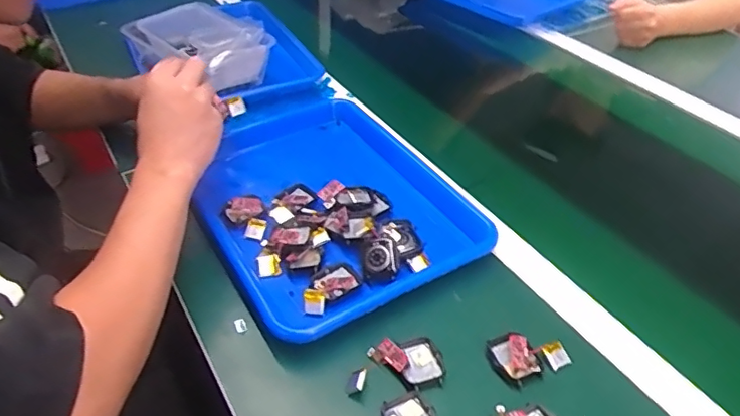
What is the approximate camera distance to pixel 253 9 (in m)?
0.97

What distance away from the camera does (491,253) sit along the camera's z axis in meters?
0.55

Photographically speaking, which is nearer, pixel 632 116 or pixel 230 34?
pixel 230 34

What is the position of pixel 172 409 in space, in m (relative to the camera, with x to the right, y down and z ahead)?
(-0.225, 0.229, 0.637)

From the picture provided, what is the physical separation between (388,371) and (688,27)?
2.905ft

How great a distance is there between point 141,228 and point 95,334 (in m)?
0.10

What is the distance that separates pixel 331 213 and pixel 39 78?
438 millimetres

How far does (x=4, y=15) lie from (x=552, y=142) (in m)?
1.26

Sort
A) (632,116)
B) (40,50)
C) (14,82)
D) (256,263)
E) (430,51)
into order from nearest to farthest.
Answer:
(256,263) → (14,82) → (632,116) → (40,50) → (430,51)

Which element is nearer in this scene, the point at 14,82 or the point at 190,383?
the point at 190,383

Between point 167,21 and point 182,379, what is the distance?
0.56m

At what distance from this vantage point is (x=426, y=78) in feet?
6.76

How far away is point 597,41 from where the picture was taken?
41.20 inches

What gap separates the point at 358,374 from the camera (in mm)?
464

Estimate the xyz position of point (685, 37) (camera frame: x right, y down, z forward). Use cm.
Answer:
(56.9, -30.8, 101.1)

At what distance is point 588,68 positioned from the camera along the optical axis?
57.30 inches

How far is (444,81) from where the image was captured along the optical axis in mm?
2092

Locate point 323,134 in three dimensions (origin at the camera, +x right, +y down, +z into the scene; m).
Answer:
(-0.062, -0.099, 0.748)

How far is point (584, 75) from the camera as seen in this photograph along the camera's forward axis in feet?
4.78

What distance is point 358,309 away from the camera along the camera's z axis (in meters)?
0.49

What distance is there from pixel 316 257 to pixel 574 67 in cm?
118.4

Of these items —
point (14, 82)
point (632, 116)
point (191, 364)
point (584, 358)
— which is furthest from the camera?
point (632, 116)
